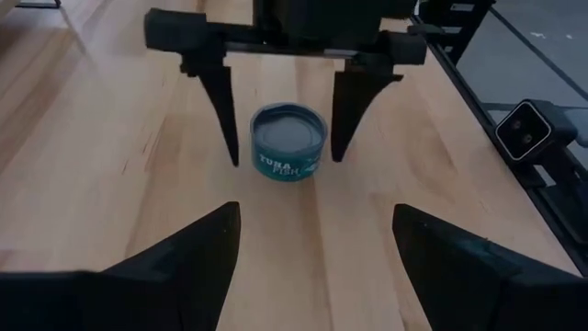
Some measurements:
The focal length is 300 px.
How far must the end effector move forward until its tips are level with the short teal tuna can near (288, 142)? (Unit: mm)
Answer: 139 mm.
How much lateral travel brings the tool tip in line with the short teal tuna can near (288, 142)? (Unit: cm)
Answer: Left by 1.6 cm.
